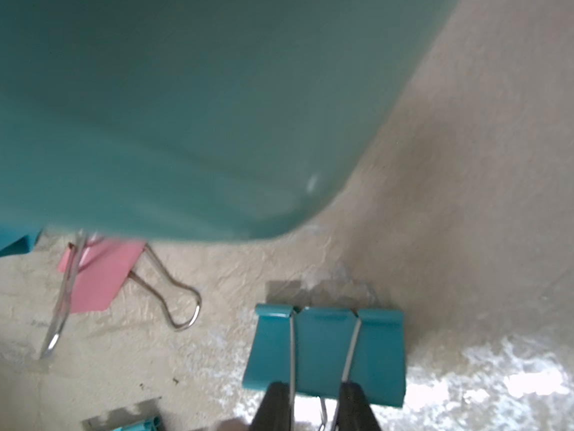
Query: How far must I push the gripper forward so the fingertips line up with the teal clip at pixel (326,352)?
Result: around 15 millimeters
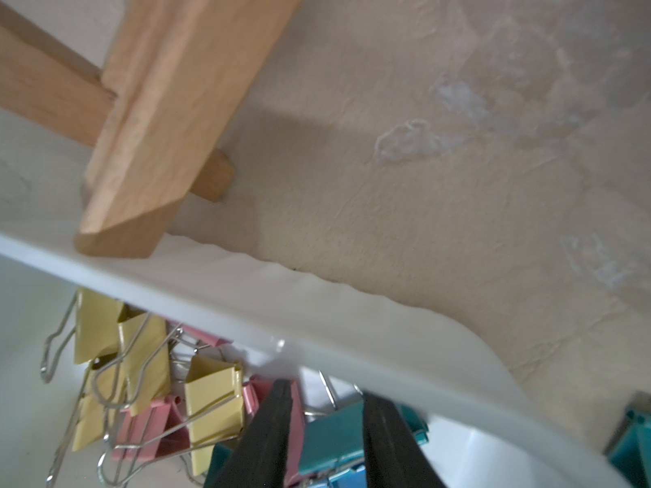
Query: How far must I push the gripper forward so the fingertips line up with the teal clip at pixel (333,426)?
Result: around 15 millimeters
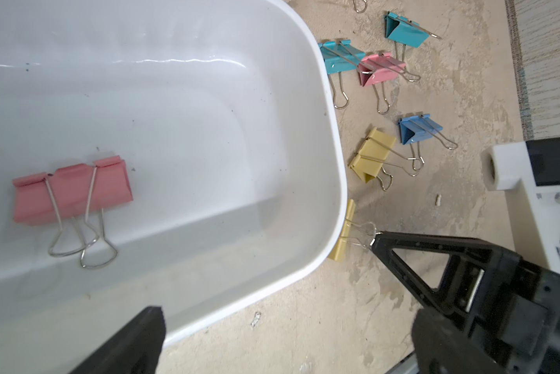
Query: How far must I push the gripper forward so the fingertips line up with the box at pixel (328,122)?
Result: around 109 millimeters
